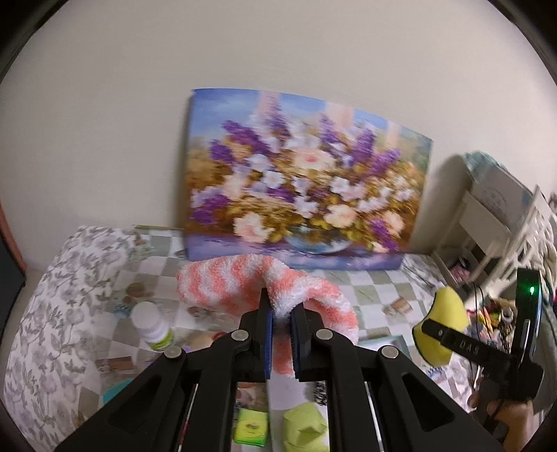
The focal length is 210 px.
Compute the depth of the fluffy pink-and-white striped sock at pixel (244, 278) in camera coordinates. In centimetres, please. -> around 12.6 centimetres
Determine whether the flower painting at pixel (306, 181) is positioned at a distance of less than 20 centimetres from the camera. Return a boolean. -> false
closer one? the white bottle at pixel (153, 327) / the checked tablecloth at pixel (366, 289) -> the white bottle
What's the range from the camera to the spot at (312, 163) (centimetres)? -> around 43.2 centimetres
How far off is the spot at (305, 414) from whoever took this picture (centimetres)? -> around 26.8 centimetres
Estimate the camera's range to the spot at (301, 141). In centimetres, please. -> around 41.0 centimetres
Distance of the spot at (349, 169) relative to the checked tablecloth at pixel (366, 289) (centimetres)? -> around 30.0 centimetres
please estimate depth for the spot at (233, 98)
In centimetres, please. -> around 35.9 centimetres
